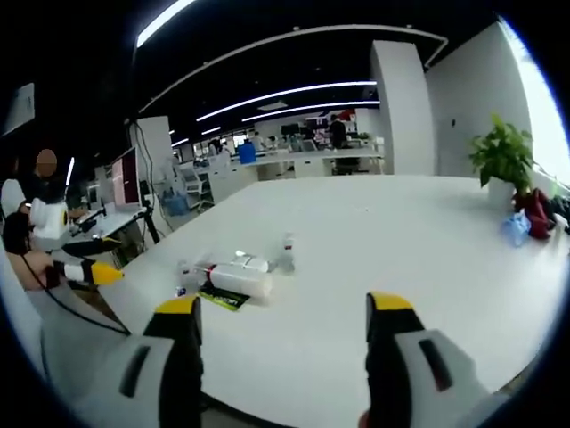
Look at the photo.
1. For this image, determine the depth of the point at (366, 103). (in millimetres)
Looks like 4538 mm.
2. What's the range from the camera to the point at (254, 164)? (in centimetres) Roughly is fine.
It's 282 cm away.
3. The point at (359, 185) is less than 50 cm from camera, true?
no
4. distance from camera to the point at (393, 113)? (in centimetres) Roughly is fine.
197 cm.
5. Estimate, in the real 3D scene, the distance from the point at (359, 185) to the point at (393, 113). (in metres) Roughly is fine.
Somewhere around 1.99 m.
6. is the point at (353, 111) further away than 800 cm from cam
no
